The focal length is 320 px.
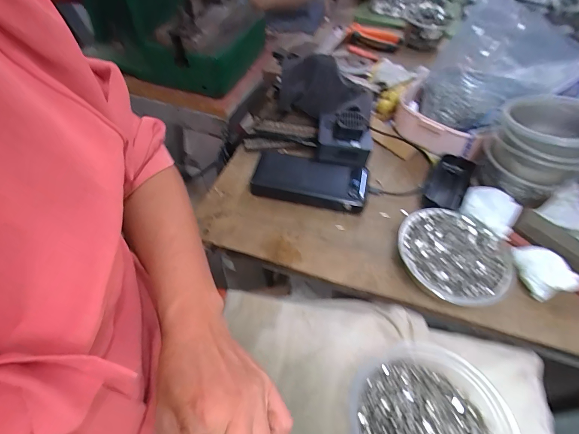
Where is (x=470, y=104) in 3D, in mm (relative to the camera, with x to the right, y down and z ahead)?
(255, -159, 457)

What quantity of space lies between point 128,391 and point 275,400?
134 mm

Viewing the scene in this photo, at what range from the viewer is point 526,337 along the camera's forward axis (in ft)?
1.125

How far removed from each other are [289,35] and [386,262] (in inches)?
31.74

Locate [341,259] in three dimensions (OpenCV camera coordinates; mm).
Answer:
(62, 50, 383)

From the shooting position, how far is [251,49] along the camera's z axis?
66.5cm

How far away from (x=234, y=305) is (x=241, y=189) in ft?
0.519

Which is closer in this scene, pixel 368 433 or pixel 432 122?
pixel 368 433

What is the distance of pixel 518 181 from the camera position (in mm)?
410

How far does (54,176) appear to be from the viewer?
7.12 inches

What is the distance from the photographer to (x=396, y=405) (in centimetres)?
28.2

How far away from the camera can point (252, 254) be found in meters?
0.384

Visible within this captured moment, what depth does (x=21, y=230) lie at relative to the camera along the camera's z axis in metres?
0.173

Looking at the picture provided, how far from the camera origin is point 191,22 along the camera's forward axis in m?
0.623

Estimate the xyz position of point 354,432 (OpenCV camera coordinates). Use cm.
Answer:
(5.8, 19.3, 29.1)

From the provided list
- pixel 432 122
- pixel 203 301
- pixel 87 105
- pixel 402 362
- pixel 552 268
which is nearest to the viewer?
pixel 87 105

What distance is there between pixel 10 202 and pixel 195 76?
1.707 feet

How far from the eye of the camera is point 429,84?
0.509m

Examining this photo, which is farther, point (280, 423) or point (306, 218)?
point (306, 218)

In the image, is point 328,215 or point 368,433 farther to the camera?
point 328,215

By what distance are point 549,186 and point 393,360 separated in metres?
0.298

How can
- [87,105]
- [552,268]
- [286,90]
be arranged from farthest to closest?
[286,90], [552,268], [87,105]

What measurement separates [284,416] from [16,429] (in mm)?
149
